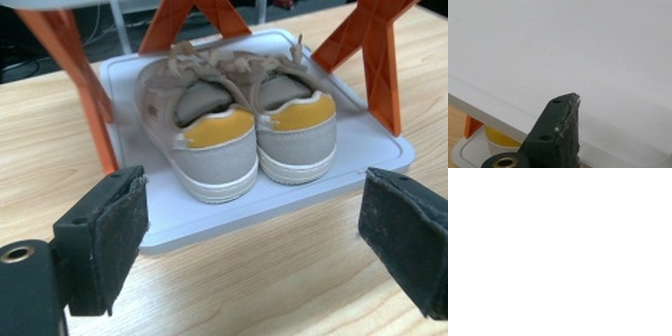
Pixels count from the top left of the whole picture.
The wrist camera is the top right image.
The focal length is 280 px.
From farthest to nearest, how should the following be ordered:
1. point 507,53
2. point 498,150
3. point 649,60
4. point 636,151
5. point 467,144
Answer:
point 467,144 → point 498,150 → point 507,53 → point 649,60 → point 636,151

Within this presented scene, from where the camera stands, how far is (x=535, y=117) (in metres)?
0.13

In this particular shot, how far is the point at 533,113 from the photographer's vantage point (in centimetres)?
13.6

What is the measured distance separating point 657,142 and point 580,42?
0.09 metres

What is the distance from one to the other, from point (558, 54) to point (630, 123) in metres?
0.07

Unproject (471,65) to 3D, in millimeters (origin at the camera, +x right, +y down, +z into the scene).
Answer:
(-49, -10, 173)

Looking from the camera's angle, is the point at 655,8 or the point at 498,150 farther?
the point at 498,150

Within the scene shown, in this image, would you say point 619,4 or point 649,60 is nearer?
point 649,60

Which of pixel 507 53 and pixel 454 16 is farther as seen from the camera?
pixel 454 16

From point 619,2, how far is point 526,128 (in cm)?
12.6

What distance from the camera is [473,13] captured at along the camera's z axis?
21.8cm

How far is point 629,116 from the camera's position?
0.13m

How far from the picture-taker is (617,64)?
6.10 inches

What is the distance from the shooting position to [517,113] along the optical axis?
5.32 inches

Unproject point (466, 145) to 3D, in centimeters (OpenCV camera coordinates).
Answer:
(-10.4, 7.1, 33.5)

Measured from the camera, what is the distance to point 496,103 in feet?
0.47

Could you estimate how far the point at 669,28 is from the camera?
0.17 meters

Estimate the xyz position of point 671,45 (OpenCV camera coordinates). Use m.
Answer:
(0.066, -0.023, 0.160)

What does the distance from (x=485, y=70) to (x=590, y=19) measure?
0.07 m

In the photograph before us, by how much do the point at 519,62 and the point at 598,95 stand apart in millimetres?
55

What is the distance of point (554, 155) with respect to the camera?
71mm

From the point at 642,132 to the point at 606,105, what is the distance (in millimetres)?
24

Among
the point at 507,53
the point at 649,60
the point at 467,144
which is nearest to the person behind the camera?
the point at 649,60
